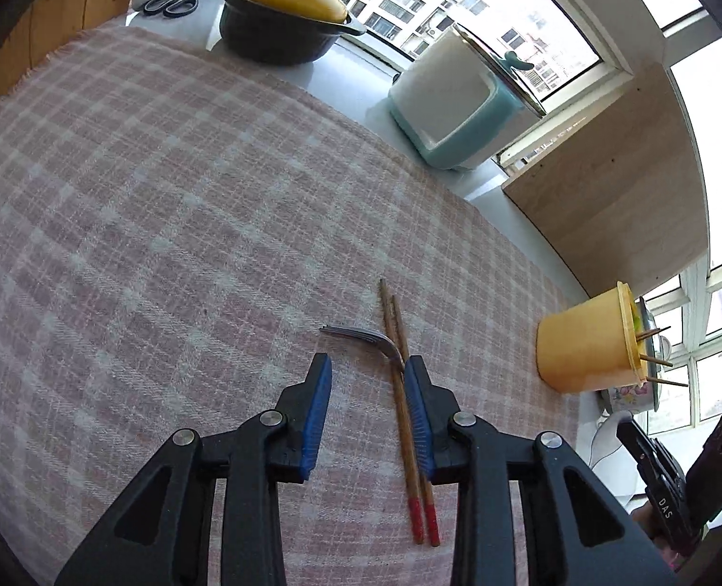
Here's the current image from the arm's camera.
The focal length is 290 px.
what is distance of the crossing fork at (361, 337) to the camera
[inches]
roughly 8.1 in

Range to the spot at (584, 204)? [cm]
roughly 40.4 cm

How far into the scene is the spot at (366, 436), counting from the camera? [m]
roughly 0.184 m

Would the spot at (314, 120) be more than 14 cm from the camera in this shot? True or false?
true

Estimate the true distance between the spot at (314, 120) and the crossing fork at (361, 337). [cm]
roughly 21.1 cm

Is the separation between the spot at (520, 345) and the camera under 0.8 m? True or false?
true

